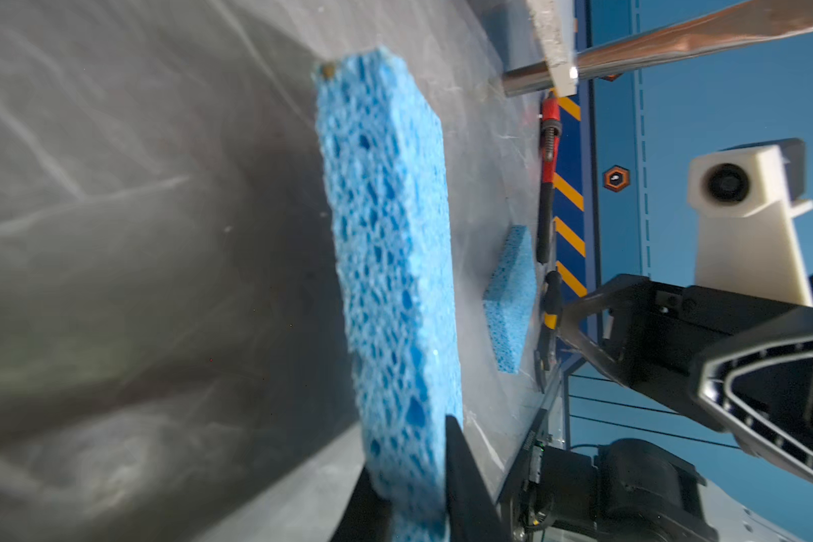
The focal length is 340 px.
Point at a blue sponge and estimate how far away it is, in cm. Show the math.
Pixel: (510, 292)
Endpoints: (496, 359), (524, 226)
Size in the image = sqrt((524 - 496)^2 + (359 - 226)^2) = 136 px
Real size ≈ 12.6 cm
Distance = focal length * real size / size in the image = 340 * 12.6 / 136 = 31.5 cm
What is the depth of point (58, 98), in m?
0.063
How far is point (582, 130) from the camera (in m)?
0.649
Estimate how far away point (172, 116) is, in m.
0.079
